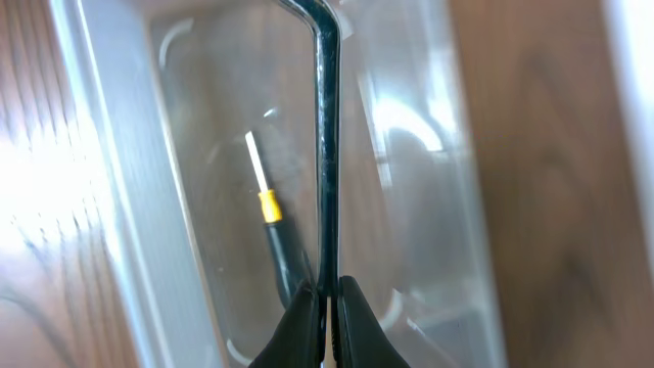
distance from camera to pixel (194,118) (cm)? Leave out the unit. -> 25.2
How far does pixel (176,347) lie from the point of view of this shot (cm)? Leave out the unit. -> 25.4
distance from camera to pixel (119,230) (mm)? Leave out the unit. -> 244
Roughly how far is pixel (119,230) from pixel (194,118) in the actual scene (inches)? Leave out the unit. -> 4.0
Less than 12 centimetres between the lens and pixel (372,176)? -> No.
